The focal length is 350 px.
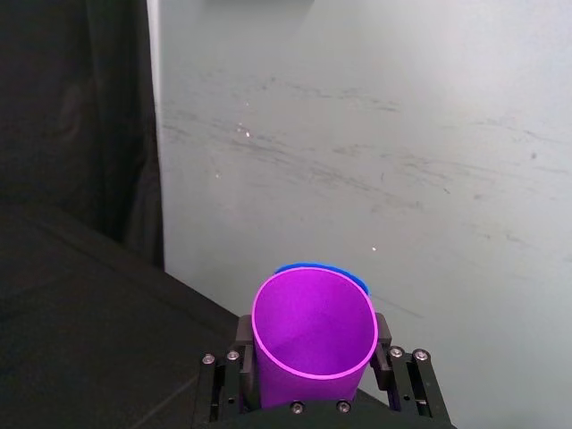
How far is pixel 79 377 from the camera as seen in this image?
346 millimetres

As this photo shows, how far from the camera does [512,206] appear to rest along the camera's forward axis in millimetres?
481

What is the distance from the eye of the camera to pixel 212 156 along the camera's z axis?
32.52 inches

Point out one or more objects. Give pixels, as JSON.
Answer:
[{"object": "purple cup", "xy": [313, 332]}]

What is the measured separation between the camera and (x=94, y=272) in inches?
20.46

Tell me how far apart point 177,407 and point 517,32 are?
1.892ft

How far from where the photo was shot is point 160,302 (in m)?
0.475

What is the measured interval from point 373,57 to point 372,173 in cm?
18.4

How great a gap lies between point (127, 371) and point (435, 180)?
0.479 meters

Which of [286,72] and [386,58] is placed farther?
[286,72]

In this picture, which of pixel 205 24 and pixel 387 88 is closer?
pixel 387 88

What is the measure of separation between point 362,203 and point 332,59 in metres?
0.250

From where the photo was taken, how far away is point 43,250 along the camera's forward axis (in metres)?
0.557

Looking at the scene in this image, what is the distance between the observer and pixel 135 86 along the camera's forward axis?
2.735 feet

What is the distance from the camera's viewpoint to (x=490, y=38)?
1.488 feet

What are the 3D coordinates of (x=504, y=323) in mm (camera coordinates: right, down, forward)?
(328, 163, 522)

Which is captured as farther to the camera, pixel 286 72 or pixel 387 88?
pixel 286 72

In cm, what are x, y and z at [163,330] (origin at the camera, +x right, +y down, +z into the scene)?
(-14.8, 14.0, 42.5)
